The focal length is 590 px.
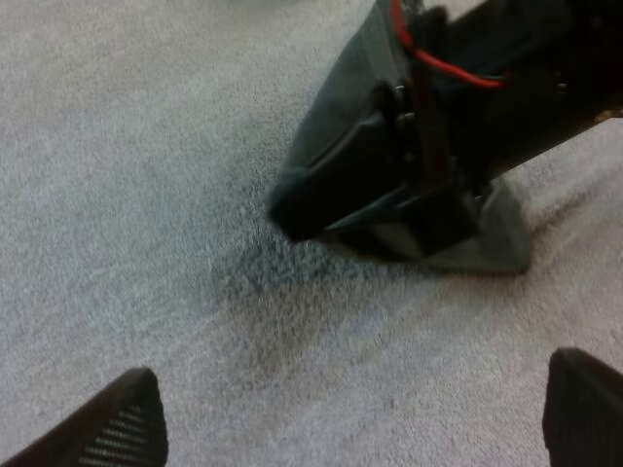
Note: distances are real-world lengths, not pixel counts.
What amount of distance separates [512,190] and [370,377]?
17.7cm

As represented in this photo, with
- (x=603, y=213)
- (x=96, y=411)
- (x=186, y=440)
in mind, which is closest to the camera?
(x=96, y=411)

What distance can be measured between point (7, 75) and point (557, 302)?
1.377 feet

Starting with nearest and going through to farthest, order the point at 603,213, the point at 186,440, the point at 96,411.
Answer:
the point at 96,411 → the point at 186,440 → the point at 603,213

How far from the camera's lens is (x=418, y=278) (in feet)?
1.327

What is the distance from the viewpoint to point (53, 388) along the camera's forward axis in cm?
32.9

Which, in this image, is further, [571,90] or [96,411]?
[571,90]

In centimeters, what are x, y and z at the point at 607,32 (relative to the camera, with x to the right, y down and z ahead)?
(10.2, -7.7, 21.6)

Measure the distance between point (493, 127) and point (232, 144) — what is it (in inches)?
9.26

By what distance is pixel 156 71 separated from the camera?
45.6 cm

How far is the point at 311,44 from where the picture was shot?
1.647ft

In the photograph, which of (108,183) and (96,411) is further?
(108,183)

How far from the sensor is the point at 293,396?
35.0 cm

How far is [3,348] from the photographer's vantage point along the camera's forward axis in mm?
335

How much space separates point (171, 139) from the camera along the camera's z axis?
42.7 cm

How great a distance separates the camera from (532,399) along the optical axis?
0.377m

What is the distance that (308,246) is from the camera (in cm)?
40.2

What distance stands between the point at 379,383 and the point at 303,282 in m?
0.081

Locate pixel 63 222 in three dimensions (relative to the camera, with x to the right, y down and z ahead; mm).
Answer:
(-166, -14, 380)

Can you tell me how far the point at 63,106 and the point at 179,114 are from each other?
0.262 ft

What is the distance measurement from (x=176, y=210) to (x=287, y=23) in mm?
210

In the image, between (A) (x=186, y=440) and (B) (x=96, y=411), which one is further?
(A) (x=186, y=440)

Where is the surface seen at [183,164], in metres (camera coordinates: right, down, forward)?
(-0.100, -0.056, 0.418)
